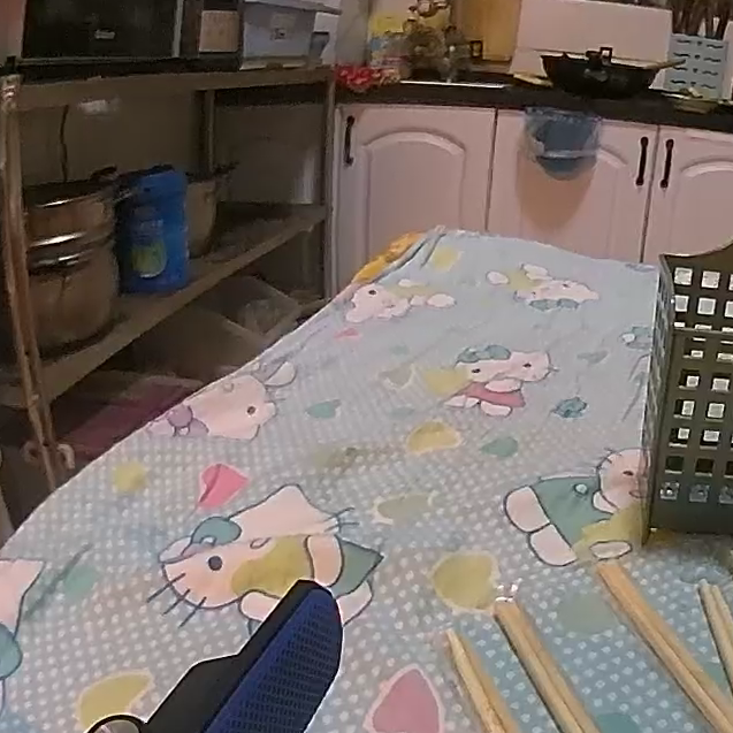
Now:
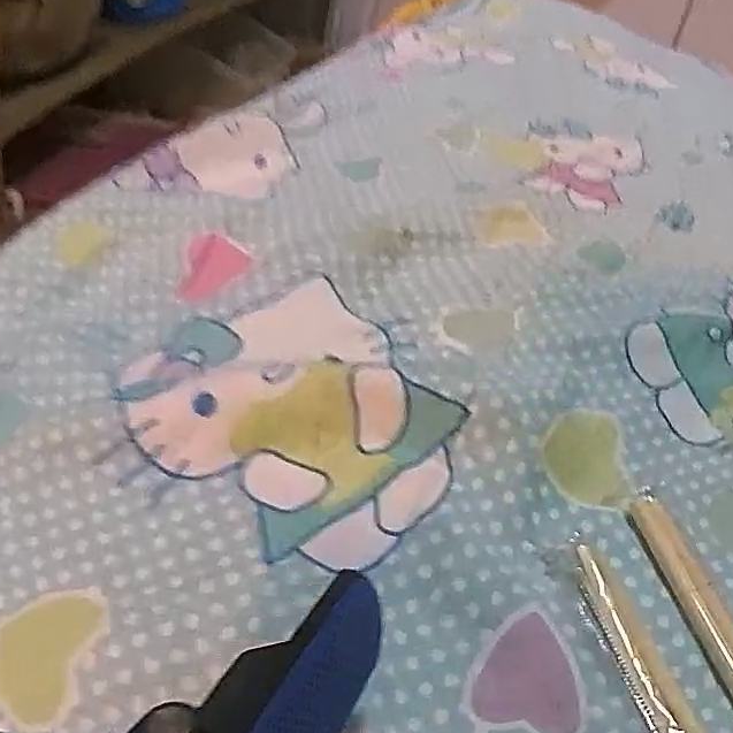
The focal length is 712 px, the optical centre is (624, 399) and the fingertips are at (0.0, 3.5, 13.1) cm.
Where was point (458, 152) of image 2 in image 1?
[397, 387]
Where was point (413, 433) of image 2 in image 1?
[347, 573]
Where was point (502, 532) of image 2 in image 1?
[402, 627]
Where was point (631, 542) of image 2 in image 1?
[494, 630]
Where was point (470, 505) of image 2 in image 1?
[381, 613]
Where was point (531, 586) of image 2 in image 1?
[415, 656]
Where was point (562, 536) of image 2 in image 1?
[443, 628]
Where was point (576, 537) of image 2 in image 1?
[451, 627]
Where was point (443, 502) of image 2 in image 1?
[363, 612]
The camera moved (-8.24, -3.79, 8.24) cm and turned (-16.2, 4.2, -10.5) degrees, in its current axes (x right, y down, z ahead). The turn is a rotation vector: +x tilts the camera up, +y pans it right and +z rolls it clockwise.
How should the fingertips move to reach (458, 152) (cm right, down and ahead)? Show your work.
Same point in image 1: (397, 387)
Lens distortion: large, but it mostly cancels out here
With the camera's turn undone = (397, 387) rotated by (16.2, -4.2, 10.5) degrees = (349, 126)
Disparity in x = 349 - 458 = -109 px
Pixels from centre = 349 - 624 = -275 px
Depth = (focal length * move right - pixels from centre * move ahead) / disparity = (712 * (-8.24) - (-275) * 8.24) / (-109) = (-5866.88 - (-2266)) / (-109) = -3600.88 / (-109) = 33.0 cm
Right of the camera ≈ -8.2 cm
Down from the camera ≈ -12.2 cm
Offset = (right, down, depth) - fingertips = (-8.2, -12.2, 33.0) - (0.0, 3.5, 13.1) = (-8.2, -15.7, 19.9) cm
Between the fingers? no
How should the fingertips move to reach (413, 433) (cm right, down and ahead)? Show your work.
Same point in image 1: (347, 573)
Lens distortion: too large to triangulate
Estimated depth ≈ 19.3 cm
Right of the camera ≈ -5.9 cm
Down from the camera ≈ 1.0 cm
Offset = (right, down, depth) - fingertips = (-5.9, 1.0, 19.3) - (0.0, 3.5, 13.1) = (-5.9, -2.5, 6.2) cm
Between the fingers? no
